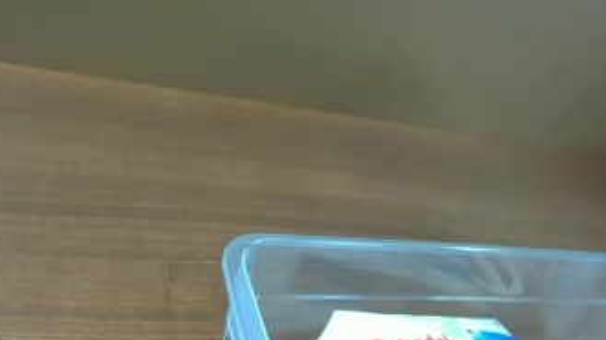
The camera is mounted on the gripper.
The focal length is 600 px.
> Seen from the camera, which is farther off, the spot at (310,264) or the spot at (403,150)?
spot at (403,150)
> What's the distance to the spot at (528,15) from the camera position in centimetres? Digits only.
67
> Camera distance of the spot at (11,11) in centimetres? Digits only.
53
